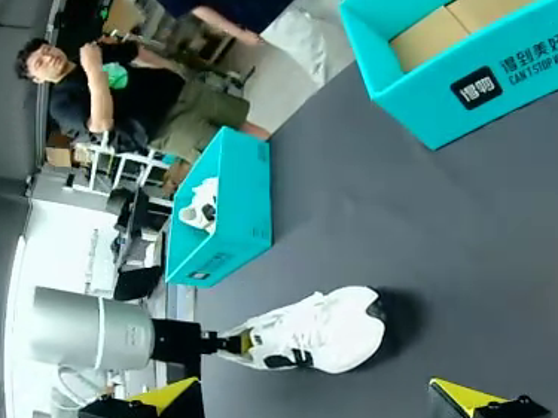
How far is the spot at pixel (182, 174) from me, looking through this camera? I need it in cm. Reply in plain English. 387 cm or so.
Say how far the spot at pixel (118, 206) is from the sneaker at (316, 329). I need it in cm. Reply in plain English. It comes to 473 cm.
Next, the distance between the spot at pixel (162, 235) and the spot at pixel (442, 237). I need it in cm. Reply in plain English. Somewhere around 158 cm.
From where the camera stands, is the spot at pixel (262, 347) or the sneaker at (316, 329) closer? Reply in plain English. The sneaker at (316, 329) is closer.
